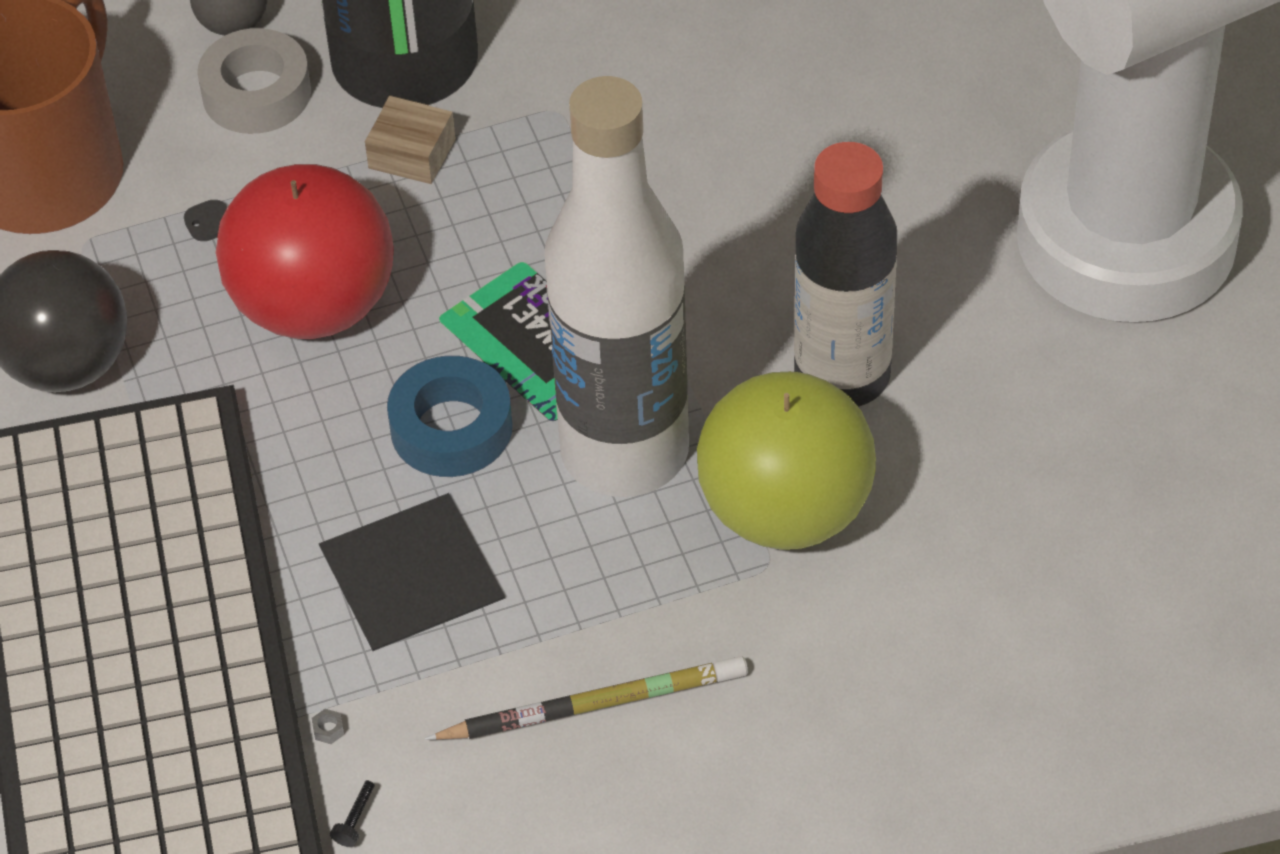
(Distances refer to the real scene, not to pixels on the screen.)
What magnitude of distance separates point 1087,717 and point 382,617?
315 millimetres

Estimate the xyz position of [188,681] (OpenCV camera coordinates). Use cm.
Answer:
(-19.7, 11.1, 143.9)

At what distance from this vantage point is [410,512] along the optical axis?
1.51 metres

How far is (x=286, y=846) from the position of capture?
4.562 ft

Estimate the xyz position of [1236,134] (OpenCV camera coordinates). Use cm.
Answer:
(29.7, -14.5, 164.1)

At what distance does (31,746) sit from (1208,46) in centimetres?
59.9

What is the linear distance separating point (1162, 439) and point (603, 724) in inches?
11.75

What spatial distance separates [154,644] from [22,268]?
0.20 m

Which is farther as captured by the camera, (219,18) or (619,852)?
(219,18)

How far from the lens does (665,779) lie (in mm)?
1422

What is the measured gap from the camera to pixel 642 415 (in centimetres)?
146.9

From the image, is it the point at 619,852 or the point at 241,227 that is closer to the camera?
the point at 619,852

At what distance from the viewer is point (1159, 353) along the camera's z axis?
1.56 meters

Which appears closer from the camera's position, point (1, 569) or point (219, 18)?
point (1, 569)

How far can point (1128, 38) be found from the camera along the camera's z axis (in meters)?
1.41

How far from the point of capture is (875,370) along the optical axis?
1.53 m

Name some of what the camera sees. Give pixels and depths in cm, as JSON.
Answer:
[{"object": "pen", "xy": [595, 699], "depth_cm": 143.8}]

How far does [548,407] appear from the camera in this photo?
1547 mm
